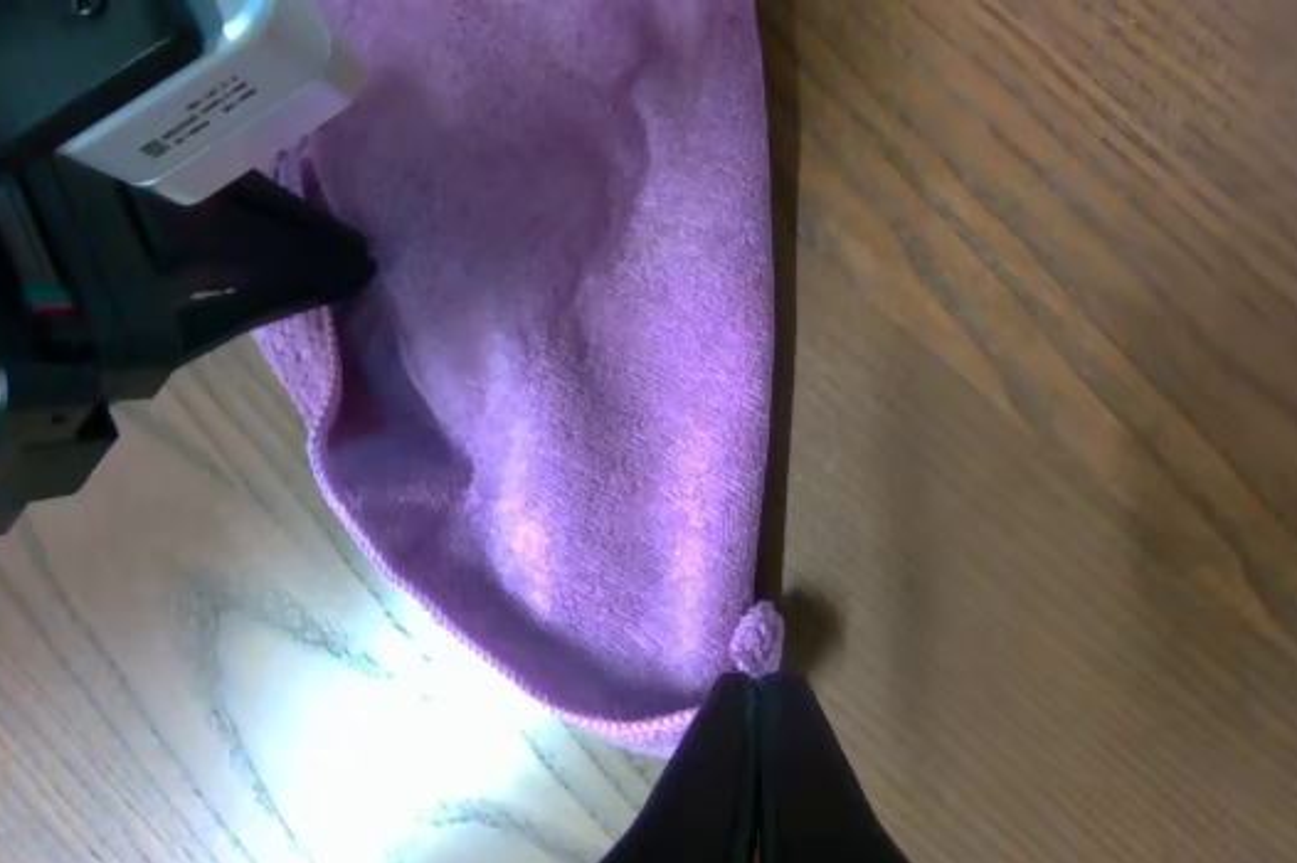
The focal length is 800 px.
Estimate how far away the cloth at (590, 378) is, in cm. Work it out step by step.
Physical size ≈ 14.8 cm
Edges: (282, 378), (773, 378)
Size in pixels = 773 - 282 = 491 px
Depth = focal length · physical size / size in pixels = 800 · 14.8 / 491 = 24.1 cm
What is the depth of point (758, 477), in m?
0.232
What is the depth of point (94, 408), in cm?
14.1
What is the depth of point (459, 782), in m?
0.251
